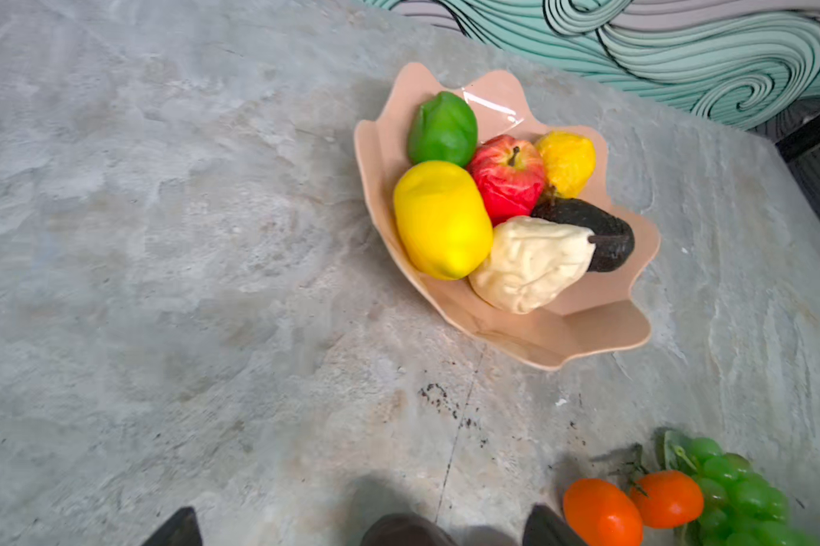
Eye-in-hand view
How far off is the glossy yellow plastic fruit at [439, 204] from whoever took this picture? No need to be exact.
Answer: 25 cm
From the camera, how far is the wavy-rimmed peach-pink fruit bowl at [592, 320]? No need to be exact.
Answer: 29 cm
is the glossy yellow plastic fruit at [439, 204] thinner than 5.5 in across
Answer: yes
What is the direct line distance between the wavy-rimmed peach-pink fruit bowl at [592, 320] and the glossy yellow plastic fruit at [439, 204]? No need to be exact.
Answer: 15 cm
